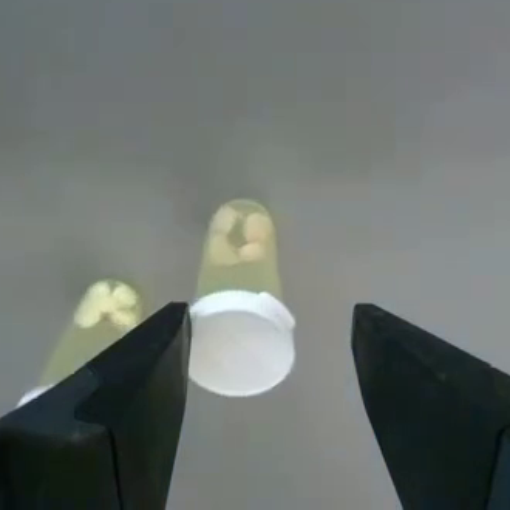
Q: In a swap of the yellow-green medicine bottle at pixel 241,362 and the yellowish bottle at pixel 107,317, is the yellow-green medicine bottle at pixel 241,362's trip across the image toward the right or left?
A: Left.
Q: To stack the yellow-green medicine bottle at pixel 241,362 on top of the yellowish bottle at pixel 107,317, which way across the picture must the yellow-green medicine bottle at pixel 241,362 be moved, right or left?
A: Left.
Q: If the yellow-green medicine bottle at pixel 241,362 gets picked up only if it is not closer to the camera than the yellowish bottle at pixel 107,317, does the yellow-green medicine bottle at pixel 241,362 get picked up?
A: No.
